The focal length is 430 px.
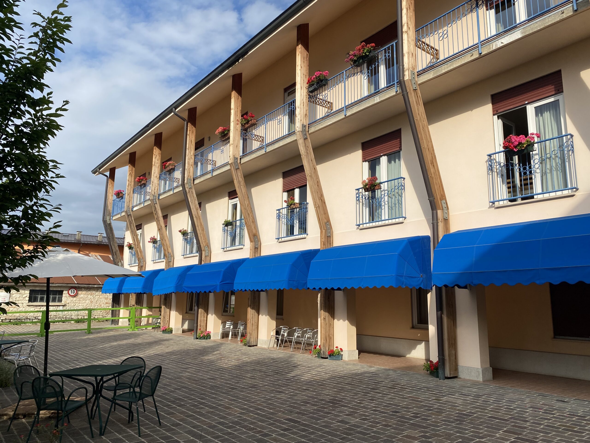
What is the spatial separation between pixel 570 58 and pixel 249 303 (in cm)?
1125

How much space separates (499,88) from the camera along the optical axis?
9219 millimetres

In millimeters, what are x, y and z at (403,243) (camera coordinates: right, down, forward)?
(2446, 506, 9641)

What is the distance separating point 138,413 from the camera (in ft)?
21.2

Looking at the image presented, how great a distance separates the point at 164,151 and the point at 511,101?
19277 mm

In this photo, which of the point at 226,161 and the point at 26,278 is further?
the point at 226,161

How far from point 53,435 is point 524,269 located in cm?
743

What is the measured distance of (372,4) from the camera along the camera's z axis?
484 inches

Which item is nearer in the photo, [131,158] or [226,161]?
[226,161]

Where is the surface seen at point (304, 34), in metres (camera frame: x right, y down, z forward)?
(0.28, -5.62, 12.88)

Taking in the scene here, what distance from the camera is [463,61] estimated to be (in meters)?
8.88

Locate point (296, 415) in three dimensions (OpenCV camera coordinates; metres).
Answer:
(0.03, 2.98, 6.58)

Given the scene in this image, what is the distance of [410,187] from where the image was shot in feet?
35.2

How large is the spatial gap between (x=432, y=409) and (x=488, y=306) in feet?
16.0

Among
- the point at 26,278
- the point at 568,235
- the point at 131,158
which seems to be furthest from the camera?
the point at 131,158

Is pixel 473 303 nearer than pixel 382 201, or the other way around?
pixel 473 303

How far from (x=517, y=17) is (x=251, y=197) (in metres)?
10.6

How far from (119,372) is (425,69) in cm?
853

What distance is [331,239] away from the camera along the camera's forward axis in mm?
12531

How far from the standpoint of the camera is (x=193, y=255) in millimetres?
19797

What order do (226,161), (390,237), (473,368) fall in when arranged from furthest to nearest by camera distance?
(226,161), (390,237), (473,368)

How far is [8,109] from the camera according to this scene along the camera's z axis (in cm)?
477

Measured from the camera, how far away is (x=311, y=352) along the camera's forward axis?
1302 centimetres
